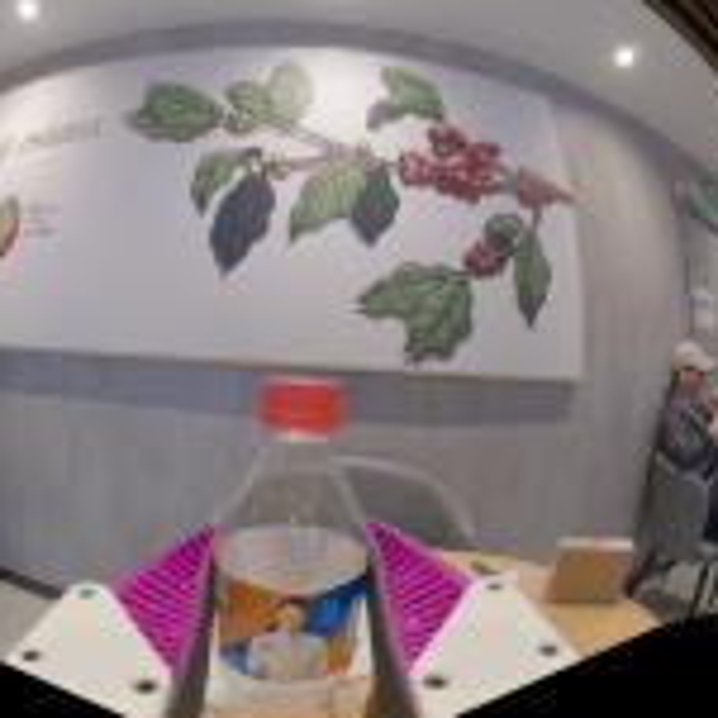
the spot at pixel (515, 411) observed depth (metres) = 1.42
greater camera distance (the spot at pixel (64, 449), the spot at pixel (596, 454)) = spot at pixel (596, 454)
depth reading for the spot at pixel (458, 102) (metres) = 1.38
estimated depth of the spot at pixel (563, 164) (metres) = 1.46
